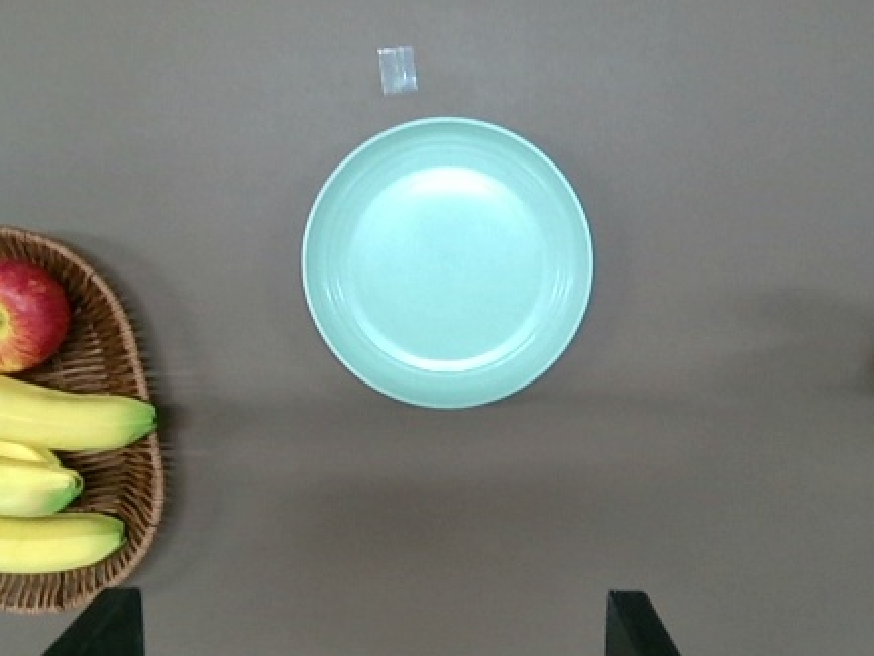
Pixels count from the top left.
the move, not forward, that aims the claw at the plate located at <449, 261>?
0.026 metres to the right and 0.063 metres up in the end effector's frame.
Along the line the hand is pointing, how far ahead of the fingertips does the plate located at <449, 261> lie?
Roughly 0.394 metres.
